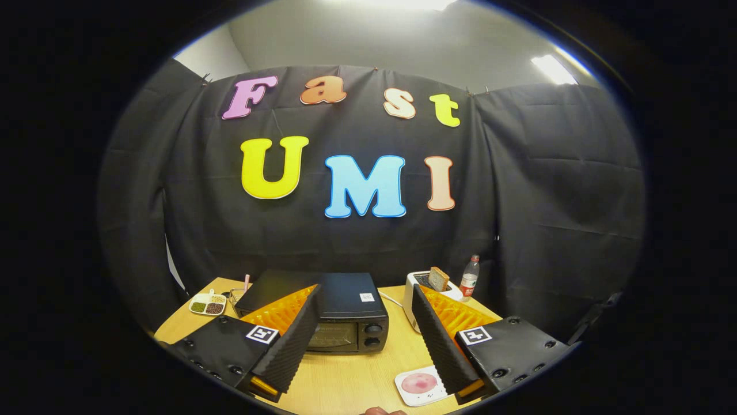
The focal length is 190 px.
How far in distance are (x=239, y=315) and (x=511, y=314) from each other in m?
1.058

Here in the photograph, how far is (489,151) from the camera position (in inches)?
33.93

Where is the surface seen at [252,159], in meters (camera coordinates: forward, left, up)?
(0.709, 0.556, 0.291)

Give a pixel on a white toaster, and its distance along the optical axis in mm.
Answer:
(407, 301), 575 mm

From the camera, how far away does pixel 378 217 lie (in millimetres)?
850

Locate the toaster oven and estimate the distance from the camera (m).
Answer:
[345,314], 0.333 m

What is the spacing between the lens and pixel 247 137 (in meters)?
0.694

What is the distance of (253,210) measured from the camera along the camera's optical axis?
72.2 cm

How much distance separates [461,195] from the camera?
937 millimetres

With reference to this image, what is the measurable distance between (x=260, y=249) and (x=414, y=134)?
38.66 inches

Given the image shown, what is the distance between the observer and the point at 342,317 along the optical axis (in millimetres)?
322

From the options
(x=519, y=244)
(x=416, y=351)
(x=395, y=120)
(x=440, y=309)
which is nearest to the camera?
(x=440, y=309)

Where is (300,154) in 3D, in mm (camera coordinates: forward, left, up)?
(763, 326, 313)

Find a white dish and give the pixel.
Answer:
[206,304]

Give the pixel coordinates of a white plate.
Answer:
(421, 387)

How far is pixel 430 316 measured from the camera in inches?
3.78

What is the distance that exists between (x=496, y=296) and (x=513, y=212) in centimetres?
50.1

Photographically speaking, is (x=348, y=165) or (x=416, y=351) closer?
(x=416, y=351)

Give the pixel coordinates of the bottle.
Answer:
(469,278)

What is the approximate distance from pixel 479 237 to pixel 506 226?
0.183 meters

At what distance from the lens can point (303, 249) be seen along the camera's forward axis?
784 millimetres

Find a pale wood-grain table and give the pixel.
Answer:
(339, 381)

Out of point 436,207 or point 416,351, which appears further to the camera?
point 436,207
